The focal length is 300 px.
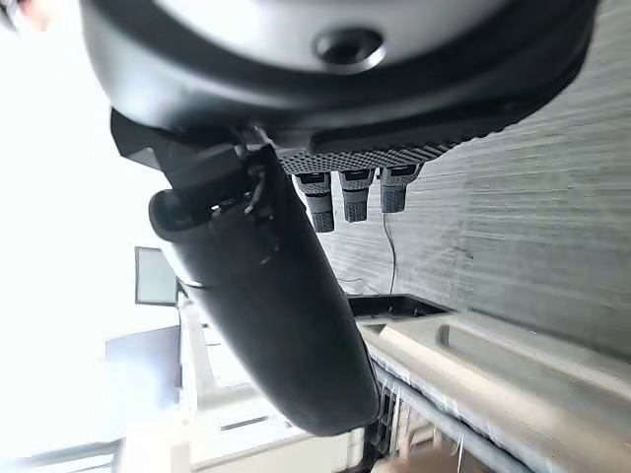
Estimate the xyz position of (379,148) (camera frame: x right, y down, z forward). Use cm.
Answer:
(1.4, -2.2, 6.5)

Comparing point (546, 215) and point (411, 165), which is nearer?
point (411, 165)

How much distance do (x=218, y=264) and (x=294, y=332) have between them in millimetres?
24

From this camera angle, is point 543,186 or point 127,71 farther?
point 543,186

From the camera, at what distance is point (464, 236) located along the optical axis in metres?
0.715

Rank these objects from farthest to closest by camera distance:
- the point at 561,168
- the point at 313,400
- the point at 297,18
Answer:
the point at 561,168
the point at 313,400
the point at 297,18

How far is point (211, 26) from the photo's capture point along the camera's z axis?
4.0cm

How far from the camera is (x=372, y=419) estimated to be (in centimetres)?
9.3

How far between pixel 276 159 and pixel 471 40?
1.53 inches

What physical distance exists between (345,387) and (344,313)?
0.069 ft

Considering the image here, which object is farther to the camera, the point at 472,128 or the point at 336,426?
the point at 336,426

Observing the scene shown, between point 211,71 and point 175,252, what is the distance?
0.110 feet

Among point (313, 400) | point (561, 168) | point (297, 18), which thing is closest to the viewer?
point (297, 18)

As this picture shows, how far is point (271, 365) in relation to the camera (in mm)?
73

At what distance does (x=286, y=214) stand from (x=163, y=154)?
1.02 inches

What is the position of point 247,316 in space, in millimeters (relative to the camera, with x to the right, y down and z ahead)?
(-15, 16, 67)

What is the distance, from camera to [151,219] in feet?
0.205

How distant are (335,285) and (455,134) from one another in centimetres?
4.3

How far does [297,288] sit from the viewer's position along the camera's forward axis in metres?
0.067

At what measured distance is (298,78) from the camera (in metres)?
0.046

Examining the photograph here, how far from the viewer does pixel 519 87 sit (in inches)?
1.98

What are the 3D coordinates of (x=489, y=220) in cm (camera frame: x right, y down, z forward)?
(39.0, -6.0, 66.3)

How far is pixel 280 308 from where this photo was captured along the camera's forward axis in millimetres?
67
